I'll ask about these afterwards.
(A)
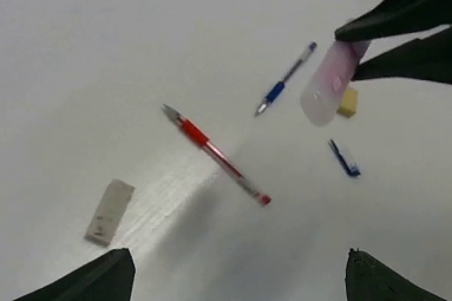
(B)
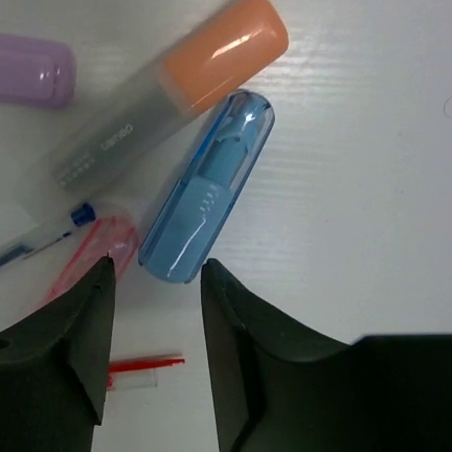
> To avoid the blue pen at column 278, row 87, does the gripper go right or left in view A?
left
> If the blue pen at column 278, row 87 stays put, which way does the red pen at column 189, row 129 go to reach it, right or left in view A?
right
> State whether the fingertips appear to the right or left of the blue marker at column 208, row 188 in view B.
left
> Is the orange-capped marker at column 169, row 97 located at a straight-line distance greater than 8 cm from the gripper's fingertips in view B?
no
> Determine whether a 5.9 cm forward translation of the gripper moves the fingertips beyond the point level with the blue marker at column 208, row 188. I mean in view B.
yes
